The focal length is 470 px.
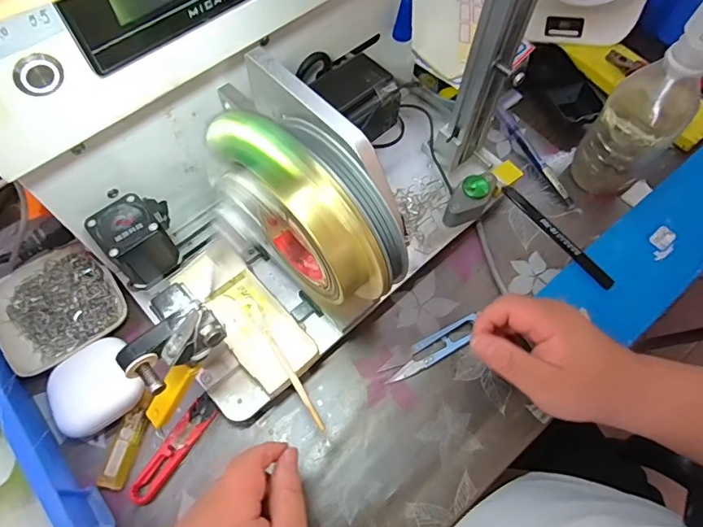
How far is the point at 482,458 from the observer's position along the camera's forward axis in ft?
1.238

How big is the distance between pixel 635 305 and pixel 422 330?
7.22 inches

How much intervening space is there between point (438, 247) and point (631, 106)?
233 mm

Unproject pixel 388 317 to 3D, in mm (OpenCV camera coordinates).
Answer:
(33, 49, 425)

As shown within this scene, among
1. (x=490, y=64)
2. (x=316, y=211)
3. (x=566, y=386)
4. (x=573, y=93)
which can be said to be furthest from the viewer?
(x=573, y=93)

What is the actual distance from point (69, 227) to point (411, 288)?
28.0cm

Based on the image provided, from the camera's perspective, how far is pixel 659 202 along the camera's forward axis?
454mm

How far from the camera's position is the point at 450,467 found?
0.378 metres

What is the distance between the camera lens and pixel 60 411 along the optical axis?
1.185ft

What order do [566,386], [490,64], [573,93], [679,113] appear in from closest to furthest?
[566,386] < [490,64] < [679,113] < [573,93]

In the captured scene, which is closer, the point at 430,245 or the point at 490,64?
the point at 490,64

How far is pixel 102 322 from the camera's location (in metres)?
0.401

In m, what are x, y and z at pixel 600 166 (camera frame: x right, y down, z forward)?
(0.240, -0.094, 0.457)

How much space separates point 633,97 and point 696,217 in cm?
12.9

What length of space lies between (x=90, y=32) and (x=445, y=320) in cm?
33.1

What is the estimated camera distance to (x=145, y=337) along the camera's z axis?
281 mm

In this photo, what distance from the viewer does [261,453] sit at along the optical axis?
292mm

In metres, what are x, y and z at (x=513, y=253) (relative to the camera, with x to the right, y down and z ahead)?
(0.156, -0.010, 0.455)

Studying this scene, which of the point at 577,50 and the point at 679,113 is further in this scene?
the point at 577,50

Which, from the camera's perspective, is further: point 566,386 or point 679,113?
point 679,113

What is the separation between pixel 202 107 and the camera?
353 millimetres

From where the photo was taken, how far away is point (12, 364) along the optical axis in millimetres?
386

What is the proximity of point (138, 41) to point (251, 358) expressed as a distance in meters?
0.231
